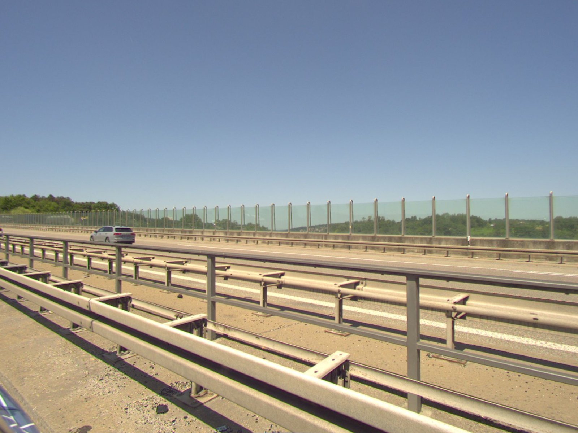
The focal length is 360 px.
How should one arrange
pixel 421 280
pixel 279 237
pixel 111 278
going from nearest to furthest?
pixel 111 278 < pixel 421 280 < pixel 279 237

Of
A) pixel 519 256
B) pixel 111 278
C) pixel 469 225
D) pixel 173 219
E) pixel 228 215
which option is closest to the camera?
pixel 111 278

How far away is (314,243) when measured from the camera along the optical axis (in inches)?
1068

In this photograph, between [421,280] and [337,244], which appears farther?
[337,244]

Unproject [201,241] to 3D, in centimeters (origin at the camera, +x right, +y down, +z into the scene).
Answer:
(-922, 261, 3779)

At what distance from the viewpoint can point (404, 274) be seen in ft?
40.8

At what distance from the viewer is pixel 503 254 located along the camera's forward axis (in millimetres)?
19529

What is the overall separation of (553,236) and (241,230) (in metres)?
23.8

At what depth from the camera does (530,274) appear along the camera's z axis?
13270 millimetres

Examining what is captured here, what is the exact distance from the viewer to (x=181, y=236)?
38824mm

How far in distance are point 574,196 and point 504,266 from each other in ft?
17.7

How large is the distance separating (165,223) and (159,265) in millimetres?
38443

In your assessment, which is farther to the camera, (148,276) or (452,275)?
(452,275)

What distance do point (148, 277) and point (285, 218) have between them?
20.9 meters

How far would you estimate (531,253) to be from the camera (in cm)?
1830

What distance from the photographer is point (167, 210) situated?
43699mm

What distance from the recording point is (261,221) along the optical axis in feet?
108

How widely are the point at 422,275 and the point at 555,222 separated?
11.3m

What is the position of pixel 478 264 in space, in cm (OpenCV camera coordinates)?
(927, 230, 1785)

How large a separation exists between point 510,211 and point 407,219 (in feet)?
19.3

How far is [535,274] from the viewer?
13686mm

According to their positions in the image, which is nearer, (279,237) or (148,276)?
(148,276)

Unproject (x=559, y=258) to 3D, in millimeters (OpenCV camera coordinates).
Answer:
(13738, 2052, 18522)
